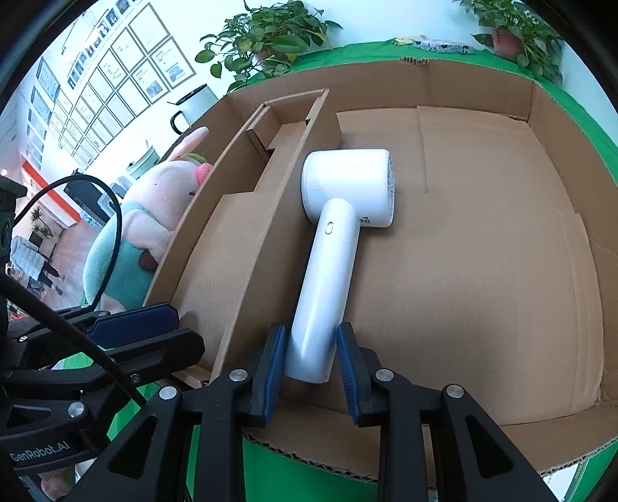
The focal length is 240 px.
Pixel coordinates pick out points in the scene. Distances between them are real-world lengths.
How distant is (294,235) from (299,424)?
0.105 metres

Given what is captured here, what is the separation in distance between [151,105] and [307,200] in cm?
165.5

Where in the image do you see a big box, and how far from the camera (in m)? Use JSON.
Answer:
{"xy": [482, 270], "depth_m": 0.129}

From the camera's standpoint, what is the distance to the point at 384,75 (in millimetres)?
197

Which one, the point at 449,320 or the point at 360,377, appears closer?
the point at 360,377

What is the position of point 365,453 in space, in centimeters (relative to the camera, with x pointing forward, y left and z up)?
(7.1, -2.2, -7.2)

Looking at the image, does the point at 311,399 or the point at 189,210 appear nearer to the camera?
the point at 311,399

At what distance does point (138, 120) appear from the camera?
1108 millimetres

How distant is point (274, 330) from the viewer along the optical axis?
113 millimetres

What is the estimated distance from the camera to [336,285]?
0.124 metres

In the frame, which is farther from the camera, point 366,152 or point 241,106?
point 241,106

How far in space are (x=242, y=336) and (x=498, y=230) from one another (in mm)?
186

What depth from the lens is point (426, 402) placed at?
0.067 metres

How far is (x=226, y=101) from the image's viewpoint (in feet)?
0.885

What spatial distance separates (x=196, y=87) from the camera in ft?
2.917

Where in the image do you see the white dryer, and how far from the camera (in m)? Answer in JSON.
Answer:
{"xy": [339, 239], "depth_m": 0.132}

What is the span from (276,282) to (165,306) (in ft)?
0.232

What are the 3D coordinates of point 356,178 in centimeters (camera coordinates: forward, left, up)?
(13.3, -2.8, 5.4)

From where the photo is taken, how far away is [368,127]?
9.19 inches
